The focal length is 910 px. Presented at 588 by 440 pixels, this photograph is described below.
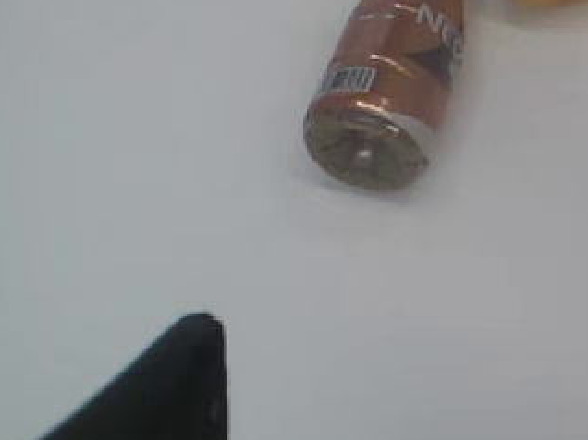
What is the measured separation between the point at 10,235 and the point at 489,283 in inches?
8.47

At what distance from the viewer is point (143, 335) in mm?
395

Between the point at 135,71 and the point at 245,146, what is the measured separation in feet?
0.261

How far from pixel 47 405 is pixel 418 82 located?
0.197 m

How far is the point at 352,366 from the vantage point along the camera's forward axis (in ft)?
1.223

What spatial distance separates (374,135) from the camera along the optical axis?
0.374 metres

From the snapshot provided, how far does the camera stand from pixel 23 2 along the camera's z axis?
517mm

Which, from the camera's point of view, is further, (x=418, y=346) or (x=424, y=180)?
(x=424, y=180)

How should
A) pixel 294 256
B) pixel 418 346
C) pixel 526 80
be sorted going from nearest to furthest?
pixel 418 346
pixel 294 256
pixel 526 80

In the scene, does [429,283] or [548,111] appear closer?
[429,283]

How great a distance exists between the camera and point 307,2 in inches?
19.13

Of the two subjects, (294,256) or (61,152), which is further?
(61,152)

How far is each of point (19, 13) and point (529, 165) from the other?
290 millimetres

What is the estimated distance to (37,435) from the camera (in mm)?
380

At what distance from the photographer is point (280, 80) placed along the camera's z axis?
1.507 ft

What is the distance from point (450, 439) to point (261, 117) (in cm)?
18.1

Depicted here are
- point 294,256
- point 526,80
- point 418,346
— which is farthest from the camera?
point 526,80

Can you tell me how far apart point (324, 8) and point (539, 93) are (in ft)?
0.416

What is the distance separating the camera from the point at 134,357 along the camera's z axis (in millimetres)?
392

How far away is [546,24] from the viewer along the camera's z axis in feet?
1.489

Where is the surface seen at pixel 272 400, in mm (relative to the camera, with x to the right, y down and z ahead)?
(-8, 70, 371)

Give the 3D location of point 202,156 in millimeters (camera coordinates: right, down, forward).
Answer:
(-43, -31, 441)

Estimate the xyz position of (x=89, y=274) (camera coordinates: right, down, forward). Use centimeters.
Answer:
(-8.7, 2.3, 41.5)
